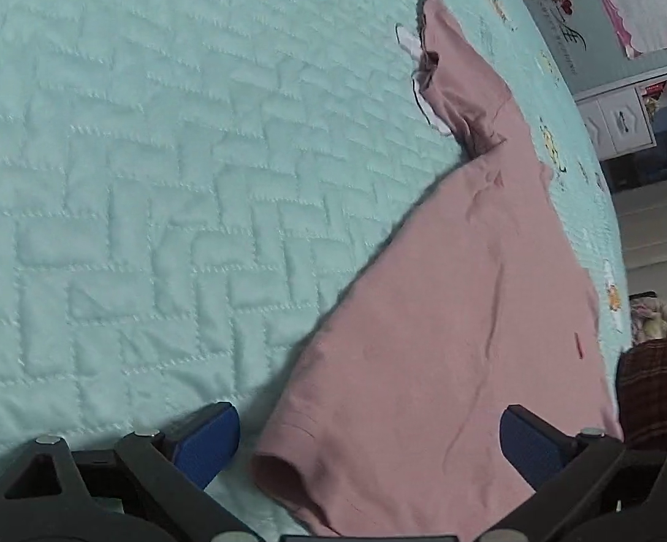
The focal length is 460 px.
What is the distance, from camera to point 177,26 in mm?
160

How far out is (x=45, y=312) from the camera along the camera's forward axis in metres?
0.106

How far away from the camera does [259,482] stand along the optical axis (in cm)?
14.5

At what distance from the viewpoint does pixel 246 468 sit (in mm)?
148

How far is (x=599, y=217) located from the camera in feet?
3.580

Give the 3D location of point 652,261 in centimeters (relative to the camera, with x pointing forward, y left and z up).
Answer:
(229.2, -193.9, 8.7)

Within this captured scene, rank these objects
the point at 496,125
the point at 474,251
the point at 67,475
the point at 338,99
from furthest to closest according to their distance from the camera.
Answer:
the point at 496,125 → the point at 474,251 → the point at 338,99 → the point at 67,475

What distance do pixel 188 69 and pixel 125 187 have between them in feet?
0.199

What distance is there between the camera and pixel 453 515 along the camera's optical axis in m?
0.223

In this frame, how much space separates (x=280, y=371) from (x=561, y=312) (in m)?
0.436

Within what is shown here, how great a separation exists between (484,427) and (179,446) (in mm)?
227

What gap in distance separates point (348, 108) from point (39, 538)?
0.239 m

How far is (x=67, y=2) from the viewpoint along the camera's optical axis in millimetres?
121

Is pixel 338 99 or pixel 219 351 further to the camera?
pixel 338 99

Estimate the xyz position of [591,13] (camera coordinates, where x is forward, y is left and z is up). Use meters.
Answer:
(1.757, -1.263, 1.333)

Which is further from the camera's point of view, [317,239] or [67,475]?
[317,239]

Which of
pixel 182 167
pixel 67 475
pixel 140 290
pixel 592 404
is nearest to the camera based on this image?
pixel 67 475

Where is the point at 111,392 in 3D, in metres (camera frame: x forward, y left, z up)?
(0.117, 0.064, -0.034)

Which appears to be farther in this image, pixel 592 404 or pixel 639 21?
pixel 639 21

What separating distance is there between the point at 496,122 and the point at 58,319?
45.5 centimetres

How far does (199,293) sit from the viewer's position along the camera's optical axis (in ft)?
0.481

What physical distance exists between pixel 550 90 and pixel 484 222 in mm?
856

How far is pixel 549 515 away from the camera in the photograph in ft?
0.205
